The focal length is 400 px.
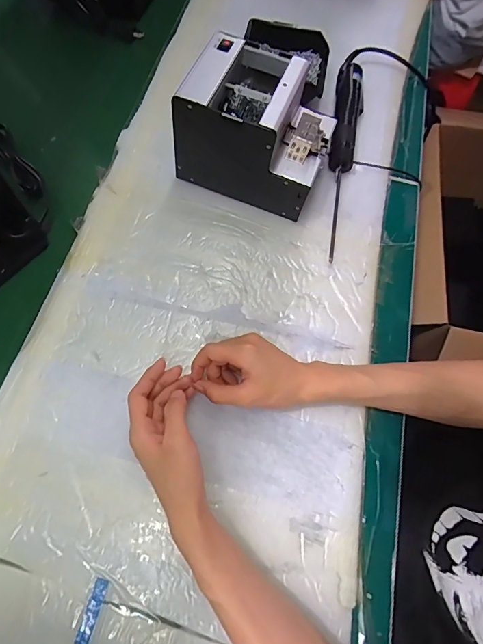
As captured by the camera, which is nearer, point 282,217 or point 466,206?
point 282,217

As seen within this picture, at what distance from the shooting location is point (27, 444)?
0.414 m

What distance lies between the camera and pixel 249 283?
0.502 meters

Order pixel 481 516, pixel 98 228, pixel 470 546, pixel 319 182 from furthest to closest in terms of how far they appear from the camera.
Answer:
1. pixel 319 182
2. pixel 98 228
3. pixel 481 516
4. pixel 470 546

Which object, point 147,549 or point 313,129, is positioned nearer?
point 147,549

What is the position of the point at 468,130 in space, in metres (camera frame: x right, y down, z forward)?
(0.618, -0.523, 1.085)

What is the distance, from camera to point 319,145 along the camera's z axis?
49.7 centimetres

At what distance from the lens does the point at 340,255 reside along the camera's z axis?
0.531 m

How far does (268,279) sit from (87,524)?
32.5cm

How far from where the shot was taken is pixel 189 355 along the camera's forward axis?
46.6cm

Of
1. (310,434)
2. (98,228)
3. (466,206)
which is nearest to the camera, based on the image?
(310,434)

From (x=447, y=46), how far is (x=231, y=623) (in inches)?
52.26

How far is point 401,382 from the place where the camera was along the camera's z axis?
418 mm

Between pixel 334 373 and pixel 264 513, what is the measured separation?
0.154 meters

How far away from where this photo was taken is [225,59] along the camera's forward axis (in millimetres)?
442

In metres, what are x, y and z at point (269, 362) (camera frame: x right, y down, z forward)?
(0.027, 0.039, 0.409)

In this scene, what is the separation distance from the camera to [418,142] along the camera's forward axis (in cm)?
63.3

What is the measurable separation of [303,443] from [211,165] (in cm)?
34.7

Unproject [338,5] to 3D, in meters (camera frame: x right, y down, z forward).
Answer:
(0.192, -0.624, 0.744)

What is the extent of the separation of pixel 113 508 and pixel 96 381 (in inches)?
5.01

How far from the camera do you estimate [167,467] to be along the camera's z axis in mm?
360

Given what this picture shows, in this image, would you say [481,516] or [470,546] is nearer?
[470,546]

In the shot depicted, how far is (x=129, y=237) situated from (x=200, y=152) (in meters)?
0.142
